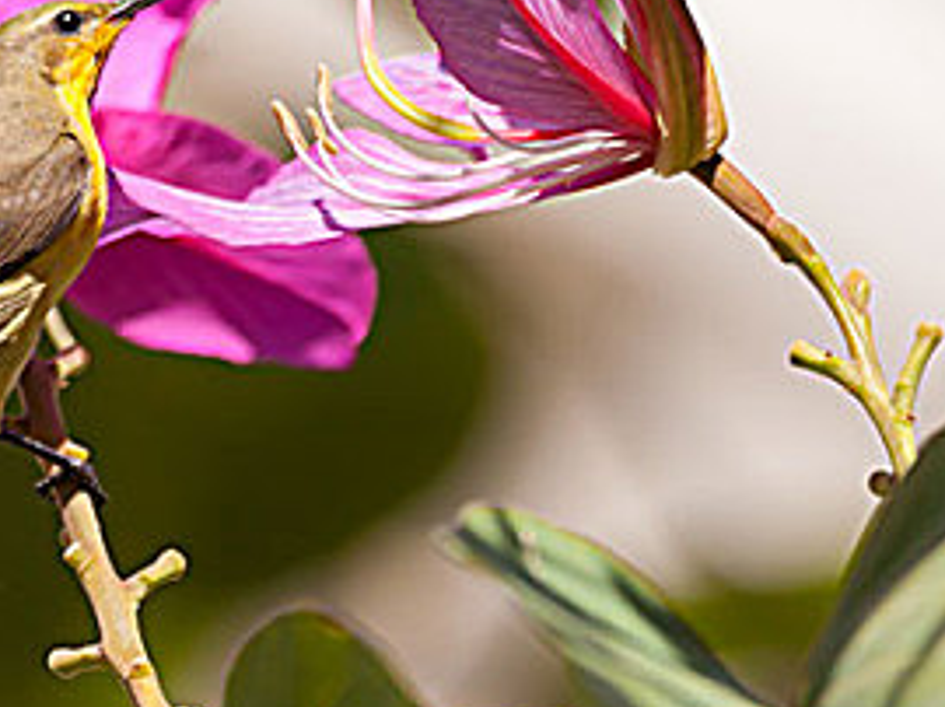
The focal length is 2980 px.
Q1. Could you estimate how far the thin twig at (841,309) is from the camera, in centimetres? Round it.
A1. 39

